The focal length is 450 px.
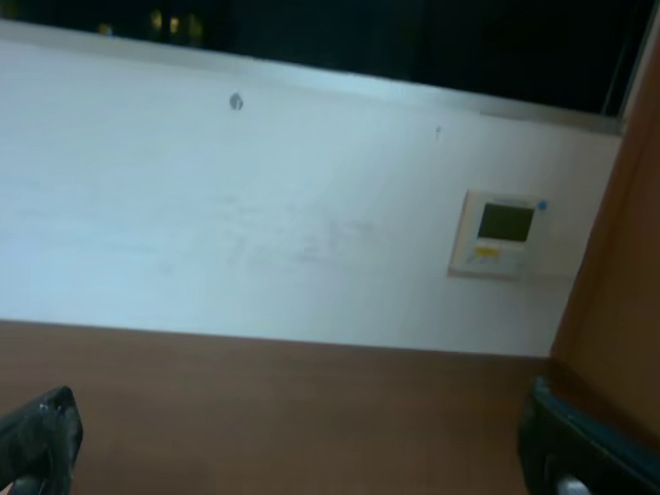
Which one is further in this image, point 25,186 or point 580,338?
point 580,338

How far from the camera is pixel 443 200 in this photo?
0.661 m

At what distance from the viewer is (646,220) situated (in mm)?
654

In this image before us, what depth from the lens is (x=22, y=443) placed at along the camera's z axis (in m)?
0.072

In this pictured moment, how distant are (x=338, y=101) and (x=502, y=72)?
0.264 m

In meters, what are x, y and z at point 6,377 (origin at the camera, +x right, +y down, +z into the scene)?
(-0.367, 0.147, 0.478)

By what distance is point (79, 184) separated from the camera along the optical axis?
0.559 meters

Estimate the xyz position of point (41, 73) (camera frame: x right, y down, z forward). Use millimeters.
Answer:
(-351, -212, 515)

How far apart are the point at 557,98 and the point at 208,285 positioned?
0.597m

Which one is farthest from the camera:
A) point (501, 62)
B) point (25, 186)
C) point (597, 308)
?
point (597, 308)

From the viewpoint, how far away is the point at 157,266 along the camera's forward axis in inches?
23.96

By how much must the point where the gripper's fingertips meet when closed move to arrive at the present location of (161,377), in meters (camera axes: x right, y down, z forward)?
(-0.199, 0.124, 0.436)

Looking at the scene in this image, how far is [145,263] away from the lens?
0.604 meters

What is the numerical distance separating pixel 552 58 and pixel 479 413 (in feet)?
1.713

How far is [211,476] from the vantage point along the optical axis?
0.401 m

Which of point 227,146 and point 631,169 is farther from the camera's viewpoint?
point 631,169

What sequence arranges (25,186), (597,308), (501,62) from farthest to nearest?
(597,308)
(501,62)
(25,186)

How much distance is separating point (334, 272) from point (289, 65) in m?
0.293

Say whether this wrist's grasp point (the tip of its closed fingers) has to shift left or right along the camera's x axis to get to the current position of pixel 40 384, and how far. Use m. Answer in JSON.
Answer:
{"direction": "left", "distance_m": 0.318}

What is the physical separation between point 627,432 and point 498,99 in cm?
47.4

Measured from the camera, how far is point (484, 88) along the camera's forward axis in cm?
67.5

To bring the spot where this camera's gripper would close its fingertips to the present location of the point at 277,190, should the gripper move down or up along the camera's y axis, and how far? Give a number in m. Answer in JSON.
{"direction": "up", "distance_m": 0.113}

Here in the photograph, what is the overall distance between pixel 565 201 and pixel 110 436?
684 millimetres

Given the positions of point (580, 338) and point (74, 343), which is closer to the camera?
point (74, 343)

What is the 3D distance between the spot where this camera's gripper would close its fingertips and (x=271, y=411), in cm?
44.5

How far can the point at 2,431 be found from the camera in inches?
2.71

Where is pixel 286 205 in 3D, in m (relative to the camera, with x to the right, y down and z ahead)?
(-0.061, -0.058, 0.619)
